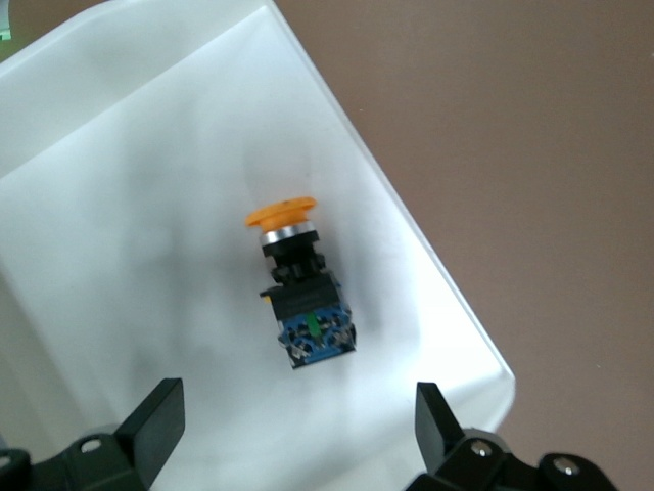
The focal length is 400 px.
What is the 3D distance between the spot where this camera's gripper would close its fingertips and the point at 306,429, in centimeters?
7.2

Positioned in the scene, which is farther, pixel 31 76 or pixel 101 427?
pixel 101 427

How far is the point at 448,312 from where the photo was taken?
0.701ft

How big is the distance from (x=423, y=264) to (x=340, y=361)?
7.0 cm

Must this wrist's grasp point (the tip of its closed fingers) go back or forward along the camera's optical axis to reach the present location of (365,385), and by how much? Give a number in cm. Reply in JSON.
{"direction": "forward", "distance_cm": 5.4}

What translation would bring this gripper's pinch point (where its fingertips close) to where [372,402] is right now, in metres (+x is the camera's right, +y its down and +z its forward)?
(0.034, 0.026, 0.054)

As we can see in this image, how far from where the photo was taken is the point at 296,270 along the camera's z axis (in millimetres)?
193

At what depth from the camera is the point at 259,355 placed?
0.224m

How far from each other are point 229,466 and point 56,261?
16.0 cm

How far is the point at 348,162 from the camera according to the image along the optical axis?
8.63 inches

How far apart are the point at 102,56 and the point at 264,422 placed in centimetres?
21.6

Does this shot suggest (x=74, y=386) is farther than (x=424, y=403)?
Yes

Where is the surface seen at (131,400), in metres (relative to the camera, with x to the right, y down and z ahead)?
(-0.117, 0.090, 0.231)

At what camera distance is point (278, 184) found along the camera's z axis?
0.223m

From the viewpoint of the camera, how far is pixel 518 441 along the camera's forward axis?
1.292ft

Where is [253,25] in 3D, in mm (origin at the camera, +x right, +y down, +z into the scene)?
(-44, -129, 228)

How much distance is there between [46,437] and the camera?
226 mm

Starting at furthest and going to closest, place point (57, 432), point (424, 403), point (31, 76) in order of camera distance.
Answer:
point (57, 432)
point (31, 76)
point (424, 403)

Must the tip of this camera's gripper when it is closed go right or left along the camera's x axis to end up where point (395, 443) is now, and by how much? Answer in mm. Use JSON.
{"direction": "right", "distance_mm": 47}

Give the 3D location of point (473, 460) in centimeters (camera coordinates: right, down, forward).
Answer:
(3.7, 5.4, 10.0)

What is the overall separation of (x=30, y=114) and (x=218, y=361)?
0.169 m

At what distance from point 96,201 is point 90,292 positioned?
0.054 meters

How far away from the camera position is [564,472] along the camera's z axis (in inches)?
3.68

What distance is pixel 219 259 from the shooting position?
22.6 cm

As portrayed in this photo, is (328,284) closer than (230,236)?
Yes

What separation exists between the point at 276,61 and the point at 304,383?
0.183 meters

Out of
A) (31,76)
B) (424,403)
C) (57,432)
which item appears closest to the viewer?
(424,403)
